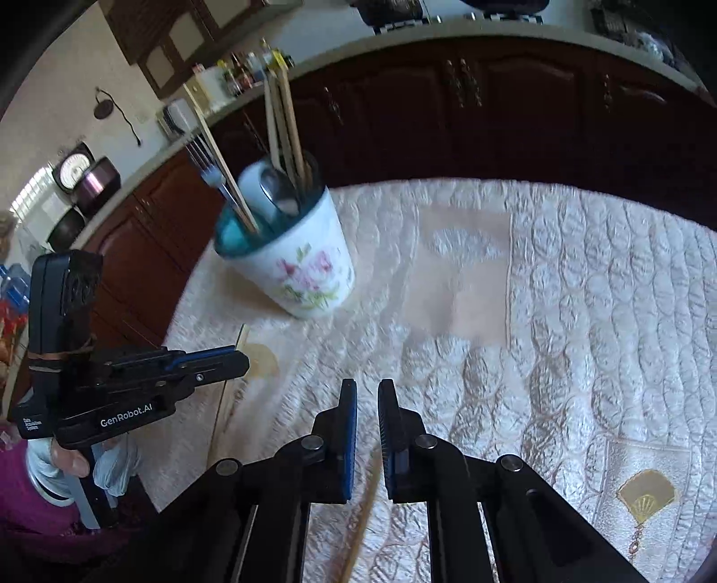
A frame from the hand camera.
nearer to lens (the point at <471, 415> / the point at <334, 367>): The point at <471, 415>.
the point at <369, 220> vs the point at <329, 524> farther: The point at <369, 220>.
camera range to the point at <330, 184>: 101.8 cm.
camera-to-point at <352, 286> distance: 29.4 cm.
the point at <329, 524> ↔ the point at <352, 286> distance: 22.9 cm.
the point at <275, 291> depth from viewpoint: 24.6 cm.
